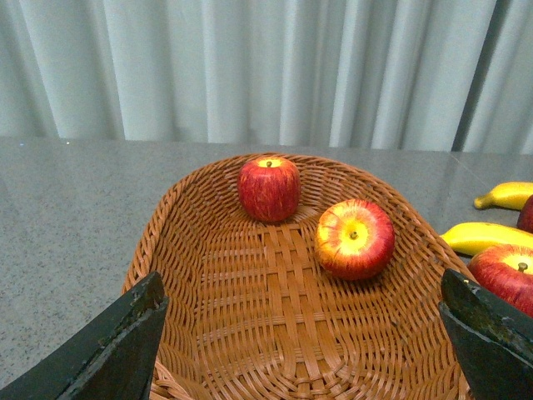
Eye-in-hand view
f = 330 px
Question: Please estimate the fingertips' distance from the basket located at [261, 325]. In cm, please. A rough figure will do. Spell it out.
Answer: seventeen centimetres

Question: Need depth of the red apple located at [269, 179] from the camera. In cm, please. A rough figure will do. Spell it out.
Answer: thirty-four centimetres

